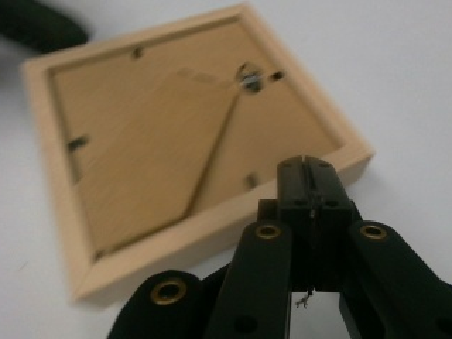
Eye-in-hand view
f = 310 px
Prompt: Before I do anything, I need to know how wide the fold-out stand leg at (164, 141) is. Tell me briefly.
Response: Probably around 6.2 centimetres.

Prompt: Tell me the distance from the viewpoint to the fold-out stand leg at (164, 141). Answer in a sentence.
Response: I'd estimate 12.5 centimetres.

